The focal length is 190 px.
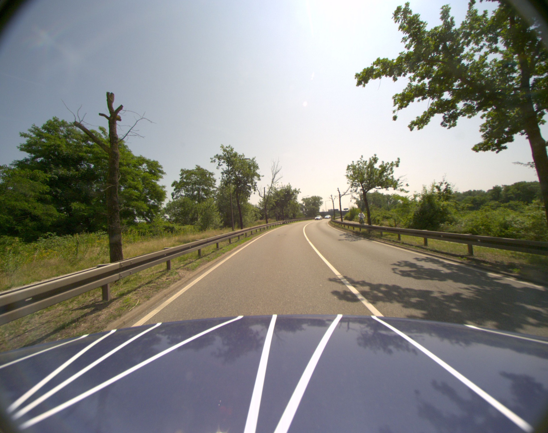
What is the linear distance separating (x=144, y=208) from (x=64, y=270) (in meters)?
13.4

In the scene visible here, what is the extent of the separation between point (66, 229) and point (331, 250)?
21.1 metres

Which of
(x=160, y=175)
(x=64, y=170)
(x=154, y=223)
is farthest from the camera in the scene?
(x=160, y=175)

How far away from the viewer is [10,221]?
12.2m

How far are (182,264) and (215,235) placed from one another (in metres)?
12.4

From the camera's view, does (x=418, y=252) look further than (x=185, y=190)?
No

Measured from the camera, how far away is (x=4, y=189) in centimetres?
1324

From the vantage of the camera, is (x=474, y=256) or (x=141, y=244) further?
(x=141, y=244)

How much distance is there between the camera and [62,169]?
16382mm

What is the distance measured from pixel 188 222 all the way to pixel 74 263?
22.8 metres

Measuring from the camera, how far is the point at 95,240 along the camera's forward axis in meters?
12.9

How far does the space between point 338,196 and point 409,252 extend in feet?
65.7

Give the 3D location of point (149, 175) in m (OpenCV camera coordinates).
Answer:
(-13.09, -4.48, 20.08)

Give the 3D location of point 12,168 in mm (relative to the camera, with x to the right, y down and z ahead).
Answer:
(-19699, -3762, 14418)

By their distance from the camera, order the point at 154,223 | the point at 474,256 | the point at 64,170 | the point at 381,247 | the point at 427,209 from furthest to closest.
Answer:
the point at 154,223
the point at 64,170
the point at 427,209
the point at 381,247
the point at 474,256

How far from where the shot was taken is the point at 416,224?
1419cm

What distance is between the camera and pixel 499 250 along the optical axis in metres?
5.08

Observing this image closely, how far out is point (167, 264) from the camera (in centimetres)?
494

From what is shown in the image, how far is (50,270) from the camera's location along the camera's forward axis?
243 inches

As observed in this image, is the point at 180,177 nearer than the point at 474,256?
No

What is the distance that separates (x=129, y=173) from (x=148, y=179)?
2.61m

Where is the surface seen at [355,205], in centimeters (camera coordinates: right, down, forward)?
(1493, -249, 3580)

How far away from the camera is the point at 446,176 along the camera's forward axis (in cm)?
1767
